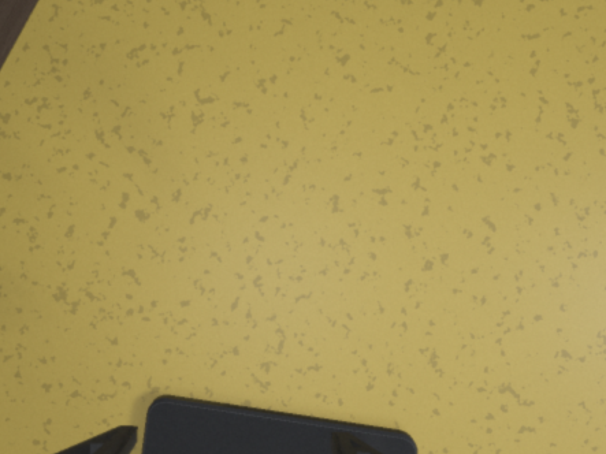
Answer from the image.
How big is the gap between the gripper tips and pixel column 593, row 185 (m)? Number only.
0.230
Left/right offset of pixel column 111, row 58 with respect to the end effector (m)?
left by 0.077
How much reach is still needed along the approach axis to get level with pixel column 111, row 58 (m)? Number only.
0.106
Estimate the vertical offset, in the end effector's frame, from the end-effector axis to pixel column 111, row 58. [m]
up by 0.162
